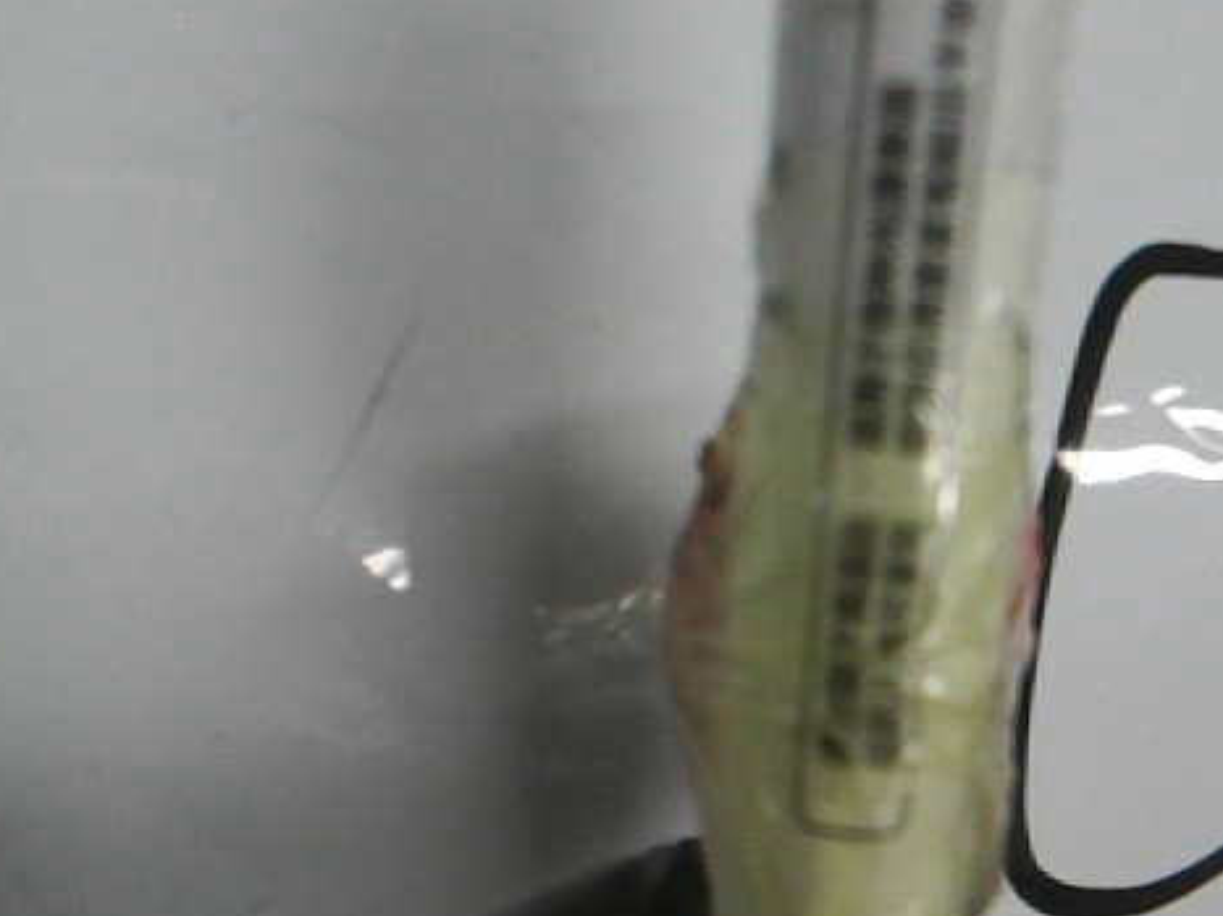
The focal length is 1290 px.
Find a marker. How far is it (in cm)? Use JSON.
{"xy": [870, 518], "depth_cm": 6.1}
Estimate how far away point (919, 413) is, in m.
0.060
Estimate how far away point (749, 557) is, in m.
0.064
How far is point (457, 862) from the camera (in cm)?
11.2
